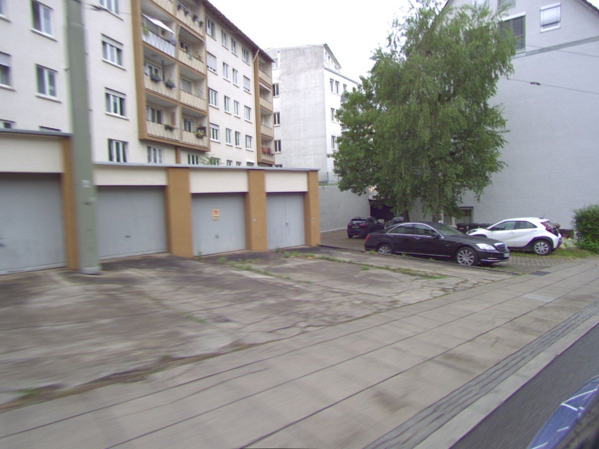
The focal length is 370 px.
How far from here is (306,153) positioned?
47428 mm

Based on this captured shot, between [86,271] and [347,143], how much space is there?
19.6 meters

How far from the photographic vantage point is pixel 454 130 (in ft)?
62.8

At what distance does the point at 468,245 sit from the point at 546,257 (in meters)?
4.69

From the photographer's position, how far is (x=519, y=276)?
9722 millimetres

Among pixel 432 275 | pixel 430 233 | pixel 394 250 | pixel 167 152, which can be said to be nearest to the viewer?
pixel 432 275

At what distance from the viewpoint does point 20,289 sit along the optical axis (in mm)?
5999

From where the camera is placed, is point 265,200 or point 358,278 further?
point 265,200

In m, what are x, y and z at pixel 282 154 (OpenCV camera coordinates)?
(-2.22, -8.83, 48.46)

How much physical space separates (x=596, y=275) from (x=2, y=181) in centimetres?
1464

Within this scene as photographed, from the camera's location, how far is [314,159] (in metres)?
47.2

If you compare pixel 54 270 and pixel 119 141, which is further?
pixel 119 141

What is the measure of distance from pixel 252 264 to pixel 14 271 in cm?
556

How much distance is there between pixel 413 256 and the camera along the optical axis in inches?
514

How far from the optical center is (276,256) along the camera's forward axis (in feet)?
39.1

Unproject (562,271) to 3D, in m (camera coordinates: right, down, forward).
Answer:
(7.34, 1.26, 10.93)

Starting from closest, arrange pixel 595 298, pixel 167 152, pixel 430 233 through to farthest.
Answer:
pixel 595 298
pixel 430 233
pixel 167 152

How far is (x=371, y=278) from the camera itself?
8551 millimetres

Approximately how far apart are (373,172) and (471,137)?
6.44 m

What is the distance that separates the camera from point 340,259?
11717 mm

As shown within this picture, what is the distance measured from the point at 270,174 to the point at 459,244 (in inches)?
280

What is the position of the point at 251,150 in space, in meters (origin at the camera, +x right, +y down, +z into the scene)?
(-4.82, -7.09, 36.84)

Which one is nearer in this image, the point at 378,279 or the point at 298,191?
the point at 378,279
